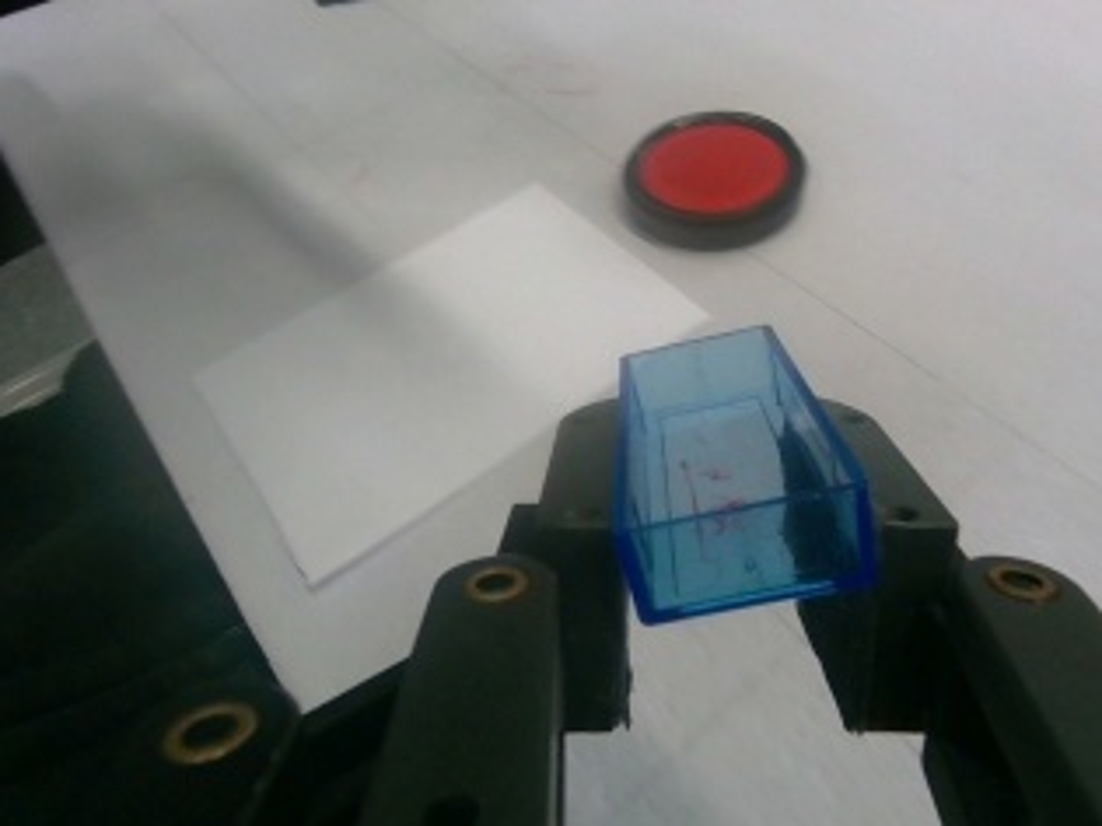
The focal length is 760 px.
Operator: Let me check the distance from the dark sleeve at (61, 526) to the paper at (428, 379).
(A) 13.3 centimeters
(B) 23.6 centimeters
Robot: A
Operator: How long is the paper, as best you can tell?
(A) 14.7 centimeters
(B) 8.9 centimeters
Robot: A
